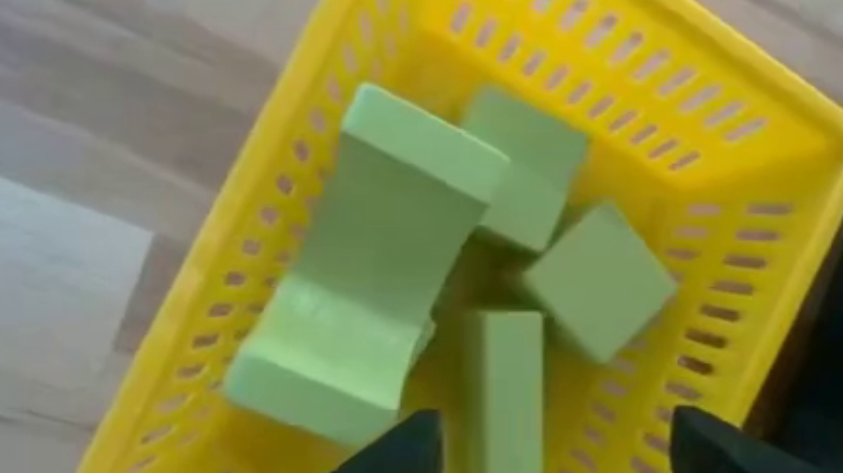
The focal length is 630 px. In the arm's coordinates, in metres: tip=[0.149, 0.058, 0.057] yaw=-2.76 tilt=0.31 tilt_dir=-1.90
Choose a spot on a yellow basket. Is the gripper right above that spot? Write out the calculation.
Yellow basket: pixel (782, 112)
Where the gripper would land: (512, 379)
Gap right in the picture: about 0.059 m
Gap up in the picture: about 0.063 m
Picture right, in the arm's axes = (cos(yaw), sin(yaw)) = (cos(-2.76), sin(-2.76)) = (-0.928, -0.372)
Picture up, in the arm's axes = (-sin(yaw), cos(yaw)) = (0.372, -0.928)
Move = gap right * picture right + gap up * picture up = 0.059 * (-0.928, -0.372) + 0.063 * (0.372, -0.928) = (-0.031, -0.080) m
Target = tip + move = (0.149, 0.058) + (-0.031, -0.080) = (0.118, -0.022) m
Distance to move = sqrt((-0.031)^2 + (-0.080)^2) = 0.086 m
Lined up (within 0.02 m)? 0.086 >= 0.02, so no
